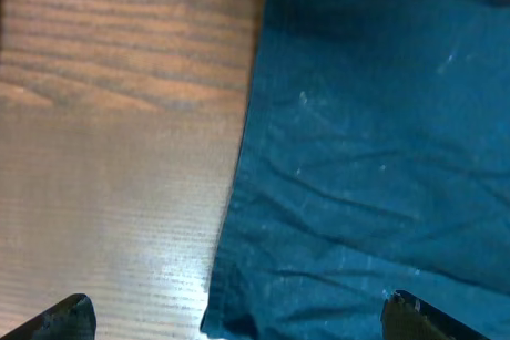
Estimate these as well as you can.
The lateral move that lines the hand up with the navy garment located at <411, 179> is 12.0 centimeters right.
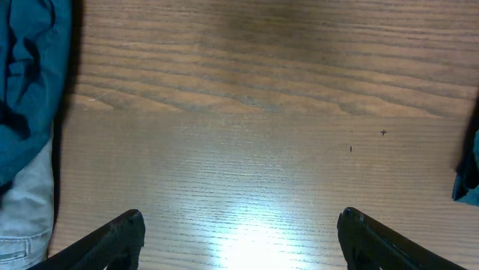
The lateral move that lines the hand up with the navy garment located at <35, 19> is 19.3 centimeters left.
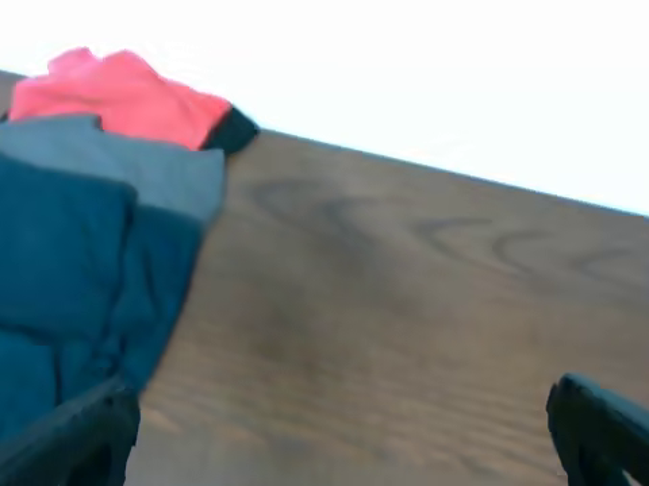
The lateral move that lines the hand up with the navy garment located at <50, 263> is 24.7 centimeters left.
